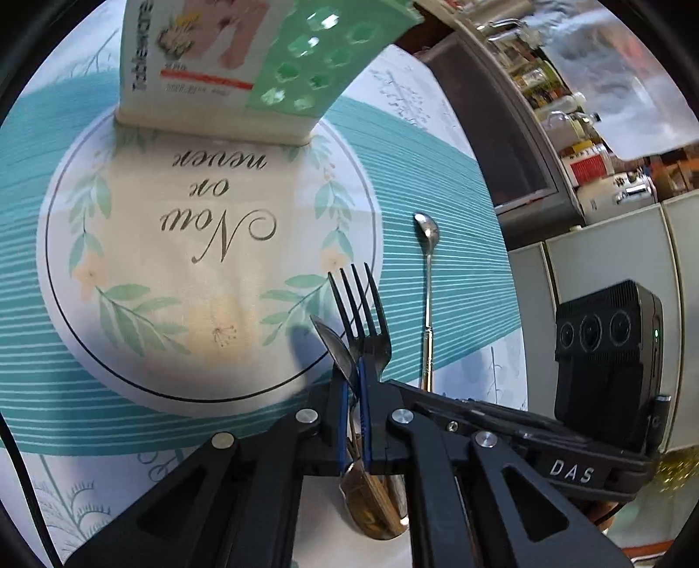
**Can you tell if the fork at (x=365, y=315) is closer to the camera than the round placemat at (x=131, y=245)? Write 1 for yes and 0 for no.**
0

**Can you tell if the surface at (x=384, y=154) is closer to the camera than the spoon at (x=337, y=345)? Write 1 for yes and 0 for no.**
0

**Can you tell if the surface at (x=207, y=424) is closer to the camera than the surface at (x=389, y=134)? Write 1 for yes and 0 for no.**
1

